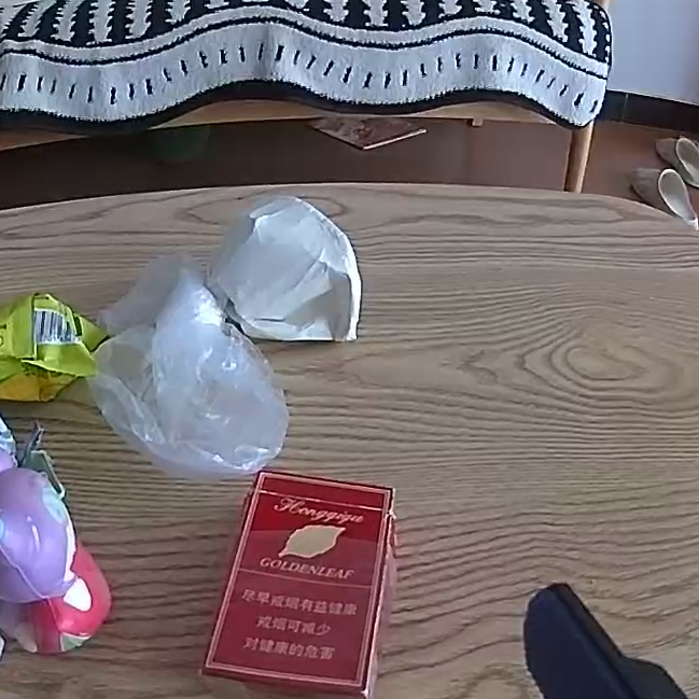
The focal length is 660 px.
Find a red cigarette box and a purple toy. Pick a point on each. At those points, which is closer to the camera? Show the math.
Red cigarette box: at (309, 573), depth ≈ 22.7 cm
Purple toy: at (16, 534), depth ≈ 18.7 cm
Compare the depths: 18.7 < 22.7
Closer: purple toy
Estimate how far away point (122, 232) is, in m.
0.437
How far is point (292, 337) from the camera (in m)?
0.334
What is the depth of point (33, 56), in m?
0.900
